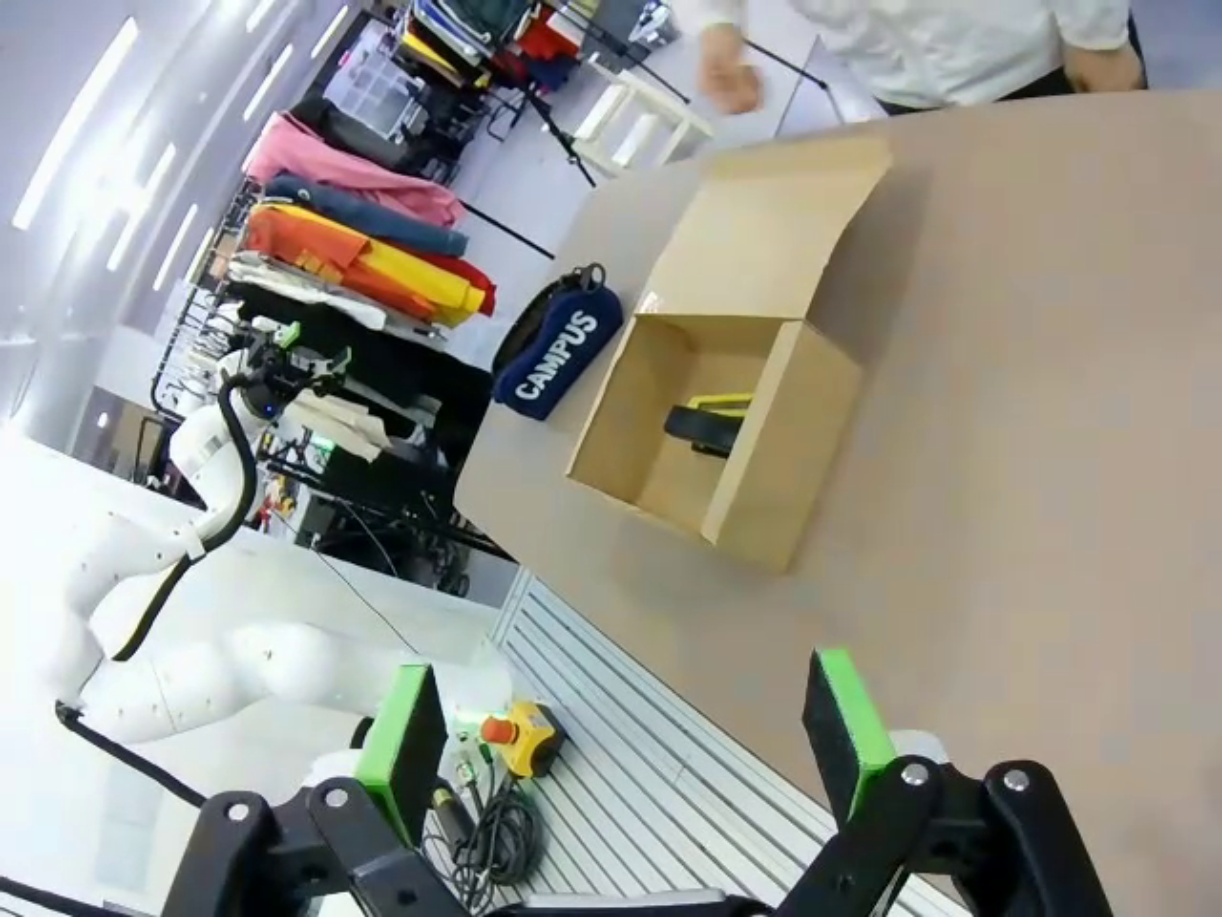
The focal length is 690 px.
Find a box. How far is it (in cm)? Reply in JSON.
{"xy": [766, 469], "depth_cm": 50.4}
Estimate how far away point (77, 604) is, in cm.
71.5
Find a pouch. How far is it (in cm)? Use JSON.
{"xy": [558, 342], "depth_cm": 87.5}
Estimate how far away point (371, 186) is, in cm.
189.5
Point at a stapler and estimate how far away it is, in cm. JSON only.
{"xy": [703, 425], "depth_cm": 61.6}
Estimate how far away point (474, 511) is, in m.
1.045
